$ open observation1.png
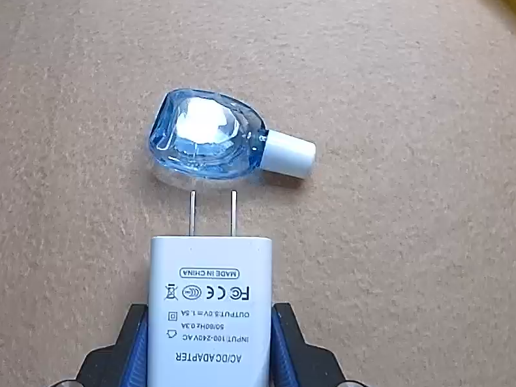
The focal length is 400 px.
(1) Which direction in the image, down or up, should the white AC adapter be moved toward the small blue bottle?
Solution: Up
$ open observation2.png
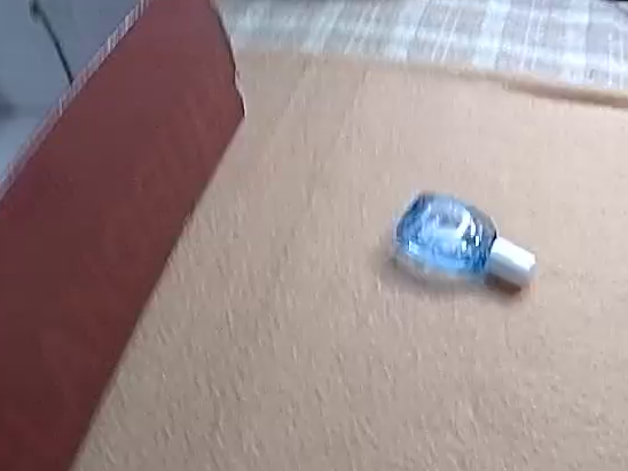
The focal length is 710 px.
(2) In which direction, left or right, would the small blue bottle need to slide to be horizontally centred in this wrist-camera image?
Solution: Left
